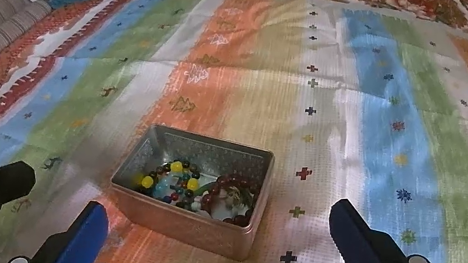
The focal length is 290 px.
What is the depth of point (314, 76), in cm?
45.6
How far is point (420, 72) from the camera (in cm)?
46.7
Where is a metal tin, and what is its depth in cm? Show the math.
Position in the image: (163, 144)
Opposite edges: (173, 238), (207, 136)
Size in the image = √((207 − 173)² + (238 − 136)²) = 108 px
Real size ≈ 10.9 cm
Depth = focal length × real size ÷ size in the image = 290 × 10.9 ÷ 108 = 29.3 cm
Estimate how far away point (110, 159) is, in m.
0.345
